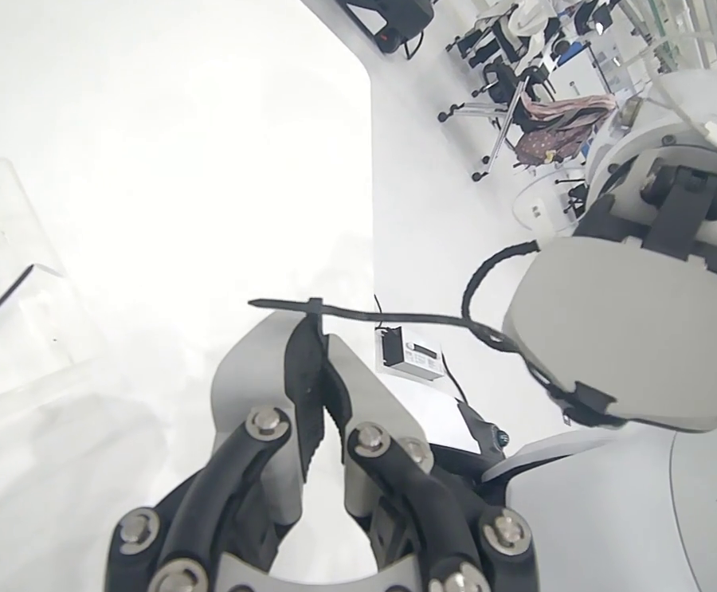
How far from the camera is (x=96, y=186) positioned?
211 mm

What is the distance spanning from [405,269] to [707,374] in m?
1.713

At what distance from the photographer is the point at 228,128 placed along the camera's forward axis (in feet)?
1.024

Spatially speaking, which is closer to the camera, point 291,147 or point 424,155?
point 291,147

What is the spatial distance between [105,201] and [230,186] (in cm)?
9.8

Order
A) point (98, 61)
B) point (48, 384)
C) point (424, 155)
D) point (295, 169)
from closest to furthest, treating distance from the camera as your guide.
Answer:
point (48, 384)
point (98, 61)
point (295, 169)
point (424, 155)

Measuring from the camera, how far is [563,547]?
1.257 feet

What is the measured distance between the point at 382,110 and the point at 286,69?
1927 millimetres

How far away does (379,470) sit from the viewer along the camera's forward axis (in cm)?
7.7

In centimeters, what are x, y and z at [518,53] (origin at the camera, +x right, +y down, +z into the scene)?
(116.3, -177.7, 302.3)

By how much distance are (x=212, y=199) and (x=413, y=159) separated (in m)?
2.105

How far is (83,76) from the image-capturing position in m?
0.230

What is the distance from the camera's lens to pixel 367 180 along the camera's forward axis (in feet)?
1.448

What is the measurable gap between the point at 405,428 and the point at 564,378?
0.141 feet

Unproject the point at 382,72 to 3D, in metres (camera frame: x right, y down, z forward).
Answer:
(0.128, -1.275, 2.315)

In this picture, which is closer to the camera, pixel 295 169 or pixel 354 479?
pixel 354 479

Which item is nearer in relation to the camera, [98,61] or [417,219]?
[98,61]

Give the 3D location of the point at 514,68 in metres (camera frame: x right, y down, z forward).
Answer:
(1.112, -1.639, 2.966)

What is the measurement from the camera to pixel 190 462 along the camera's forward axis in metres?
0.192

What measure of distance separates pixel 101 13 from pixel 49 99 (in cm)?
9.9

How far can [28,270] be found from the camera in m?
0.168

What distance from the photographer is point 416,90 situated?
8.456 ft

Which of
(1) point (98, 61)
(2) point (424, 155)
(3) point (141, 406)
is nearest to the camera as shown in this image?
(3) point (141, 406)
